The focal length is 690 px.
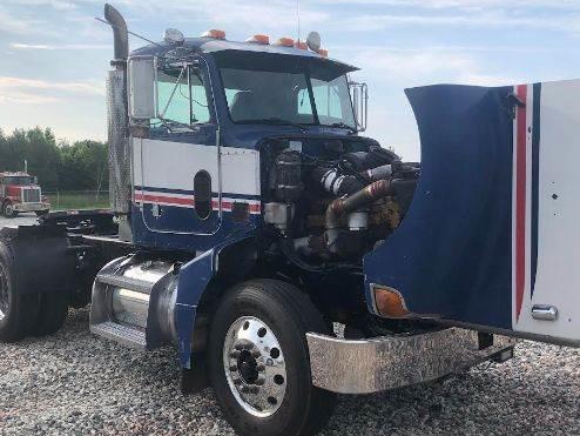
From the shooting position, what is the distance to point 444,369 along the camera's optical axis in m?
4.54

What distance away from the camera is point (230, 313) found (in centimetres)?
489

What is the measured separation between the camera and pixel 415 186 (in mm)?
4336

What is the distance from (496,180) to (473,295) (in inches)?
27.7

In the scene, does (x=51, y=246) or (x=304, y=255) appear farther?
(x=51, y=246)

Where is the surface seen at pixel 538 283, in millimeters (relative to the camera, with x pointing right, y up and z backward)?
(1371, -363, -3854)

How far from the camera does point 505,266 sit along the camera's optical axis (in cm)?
396

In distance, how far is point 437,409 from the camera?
214 inches

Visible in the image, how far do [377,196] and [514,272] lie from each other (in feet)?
3.47

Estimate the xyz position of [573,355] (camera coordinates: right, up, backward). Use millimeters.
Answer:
(2811, -1362, -6933)

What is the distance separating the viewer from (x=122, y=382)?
6.09 m

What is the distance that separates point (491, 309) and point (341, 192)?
1476 mm

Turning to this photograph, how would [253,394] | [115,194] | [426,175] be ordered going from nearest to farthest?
[426,175], [253,394], [115,194]

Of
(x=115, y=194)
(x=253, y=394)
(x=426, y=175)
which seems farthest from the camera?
(x=115, y=194)

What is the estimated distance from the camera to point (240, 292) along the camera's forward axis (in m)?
4.84

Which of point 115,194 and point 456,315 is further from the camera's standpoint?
point 115,194

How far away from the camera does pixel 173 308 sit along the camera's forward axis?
5.42 m

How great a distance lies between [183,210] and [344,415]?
2195 mm

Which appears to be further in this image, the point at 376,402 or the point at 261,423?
the point at 376,402

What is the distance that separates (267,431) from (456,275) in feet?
5.36

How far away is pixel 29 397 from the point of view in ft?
18.8

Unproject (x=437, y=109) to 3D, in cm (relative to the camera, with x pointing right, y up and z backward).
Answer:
(83, 61, -391)

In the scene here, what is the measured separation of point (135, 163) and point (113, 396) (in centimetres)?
212
